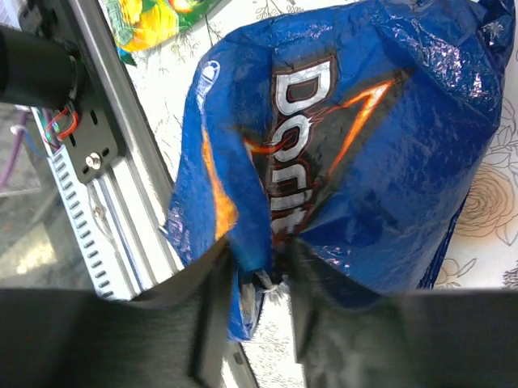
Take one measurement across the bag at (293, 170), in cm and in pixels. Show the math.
Actual size ~ 13.2 cm
Opposite edges: (179, 170), (476, 170)
Size in the image = 476 - 179 = 297 px
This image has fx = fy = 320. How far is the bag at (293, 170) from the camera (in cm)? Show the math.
Depth = focal length * actual size / size in the image = 320 * 13.2 / 297 = 14.2 cm
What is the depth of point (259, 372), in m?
0.239
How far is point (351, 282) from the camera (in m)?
0.085
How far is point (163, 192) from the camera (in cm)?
26.7
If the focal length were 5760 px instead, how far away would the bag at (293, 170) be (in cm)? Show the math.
Depth = focal length * actual size / size in the image = 5760 * 13.2 / 297 = 256.0 cm
